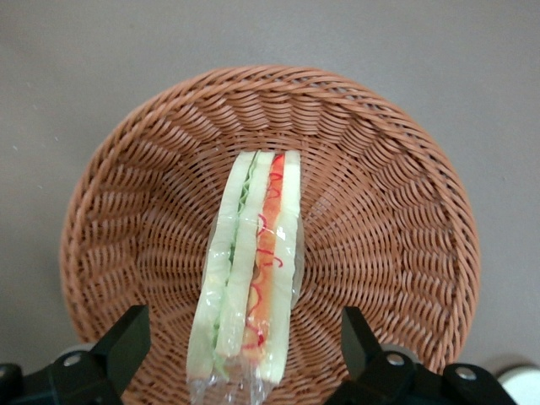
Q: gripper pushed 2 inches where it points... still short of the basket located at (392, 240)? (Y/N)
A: Y
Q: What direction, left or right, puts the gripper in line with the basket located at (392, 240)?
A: right
